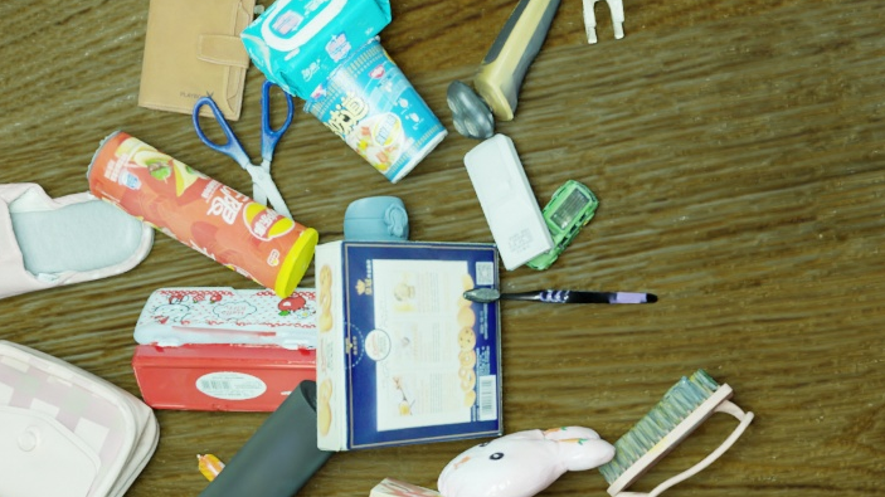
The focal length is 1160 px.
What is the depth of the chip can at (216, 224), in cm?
109.1
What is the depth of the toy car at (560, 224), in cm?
107.7
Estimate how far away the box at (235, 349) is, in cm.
111.8
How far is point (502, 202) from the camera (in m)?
1.06
